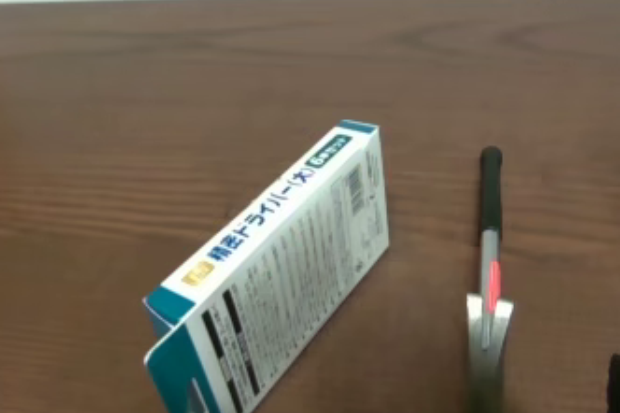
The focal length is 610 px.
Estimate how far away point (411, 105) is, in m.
0.439
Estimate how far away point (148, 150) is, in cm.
42.4
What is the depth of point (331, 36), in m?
0.538
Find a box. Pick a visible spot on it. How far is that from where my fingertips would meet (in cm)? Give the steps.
Where the fingertips would meet: pixel (301, 380), depth ≈ 9.5 cm
Box: pixel (241, 305), depth ≈ 23.0 cm
Ahead = object depth − fingertip depth = 23.0 − 9.5 = 13.5 cm
Right of the fingertips ≈ -2.4 cm
Down from the fingertips ≈ 1.9 cm
Total distance = √(ahead² + right² + down²) = √(13.5² + (-2.4)² + 1.9²) = 13.8 cm
